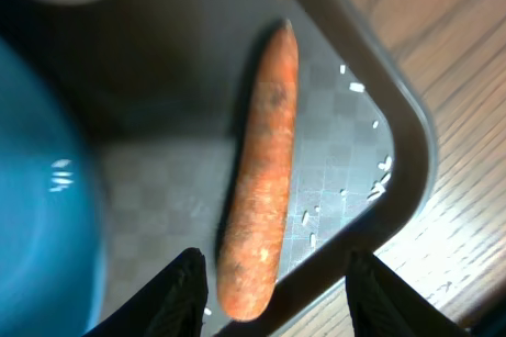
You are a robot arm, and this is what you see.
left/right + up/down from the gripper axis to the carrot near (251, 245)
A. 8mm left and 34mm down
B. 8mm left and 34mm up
A
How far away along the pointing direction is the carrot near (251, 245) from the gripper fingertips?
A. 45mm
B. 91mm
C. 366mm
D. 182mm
A
